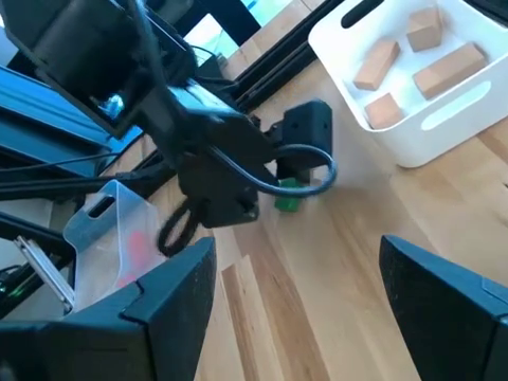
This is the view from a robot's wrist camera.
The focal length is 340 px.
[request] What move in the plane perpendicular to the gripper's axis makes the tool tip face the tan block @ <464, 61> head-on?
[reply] right 182mm, up 57mm
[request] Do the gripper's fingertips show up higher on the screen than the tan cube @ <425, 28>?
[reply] no
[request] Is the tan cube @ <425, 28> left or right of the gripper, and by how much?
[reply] right 159mm
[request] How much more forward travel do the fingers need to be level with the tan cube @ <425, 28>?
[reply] about 312mm
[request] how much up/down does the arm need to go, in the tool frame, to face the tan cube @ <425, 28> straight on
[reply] up 91mm
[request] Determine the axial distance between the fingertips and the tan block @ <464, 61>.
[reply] about 264mm
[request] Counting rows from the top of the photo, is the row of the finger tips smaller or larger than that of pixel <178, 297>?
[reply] smaller
